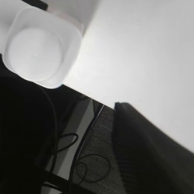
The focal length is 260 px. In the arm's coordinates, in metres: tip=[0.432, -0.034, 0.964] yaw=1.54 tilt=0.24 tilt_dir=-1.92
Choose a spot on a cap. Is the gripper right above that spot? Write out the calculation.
Cap: at (34, 55)
Spot straight below the gripper: (90, 34)
Offset right in the image ≈ -0.030 m
Offset up in the image ≈ 0.010 m (measured in the arm's xy plane; from this camera angle, the point appears below the landing spot)
Image right, in the arm's axes = (cos(yaw), sin(yaw)) = (cos(1.54), sin(1.54)) = (0.031, 1.000)
Image up, in the arm's axes = (-sin(yaw), cos(yaw)) = (-1.000, 0.031)
Move = offset right · image right + offset up · image up = -0.030 · (0.031, 1.000) + 0.010 · (-1.000, 0.031) = (-0.011, -0.030) m
Goal = tip + move = (0.432, -0.034) + (-0.011, -0.030) = (0.421, -0.064) m
Distance to move = √((-0.011)² + (-0.030)²) = 0.032 m
Lined up (within 0.02 m)? 0.032 ≥ 0.02, so no
